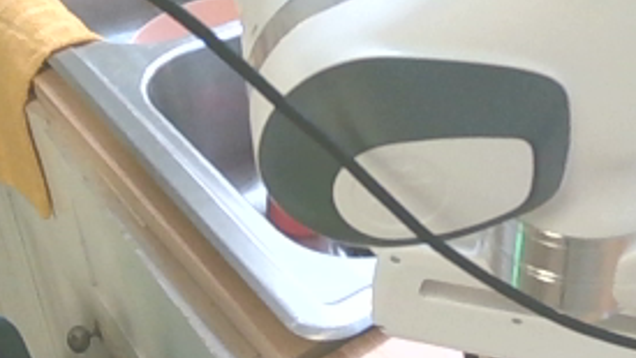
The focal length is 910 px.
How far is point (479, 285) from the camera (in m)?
0.436
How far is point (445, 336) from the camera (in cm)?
46.3
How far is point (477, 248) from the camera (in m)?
0.421
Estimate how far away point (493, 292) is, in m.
0.436
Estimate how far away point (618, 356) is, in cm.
43.4
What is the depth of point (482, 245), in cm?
42.2
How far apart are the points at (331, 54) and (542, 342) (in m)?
0.216
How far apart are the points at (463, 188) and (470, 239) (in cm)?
12.0
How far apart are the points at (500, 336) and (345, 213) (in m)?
0.170
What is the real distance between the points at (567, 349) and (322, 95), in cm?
21.7
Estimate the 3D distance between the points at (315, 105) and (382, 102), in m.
0.023
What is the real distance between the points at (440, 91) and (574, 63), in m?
0.049
